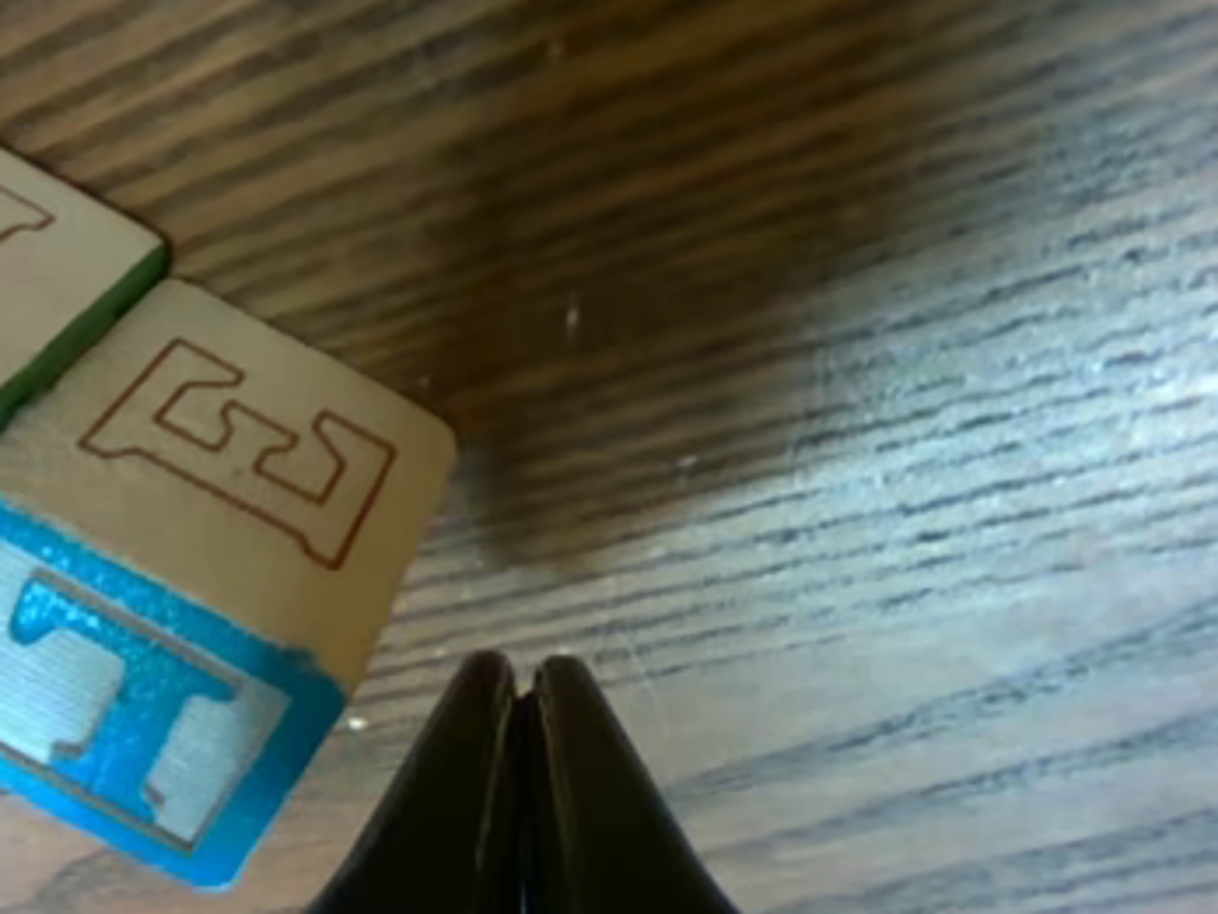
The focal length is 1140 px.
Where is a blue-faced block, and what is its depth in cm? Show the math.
Position in the image: (183, 520)
Edges: (40, 803), (285, 339)
Size in the image = sqrt((285 - 40)^2 + (803 - 339)^2) = 525 px
Real size: about 4.1 cm
Distance = focal length * real size / size in the image = 1140 * 4.1 / 525 = 8.9 cm
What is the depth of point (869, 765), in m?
0.113
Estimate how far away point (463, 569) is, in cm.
11.2
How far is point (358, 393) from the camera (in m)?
0.100
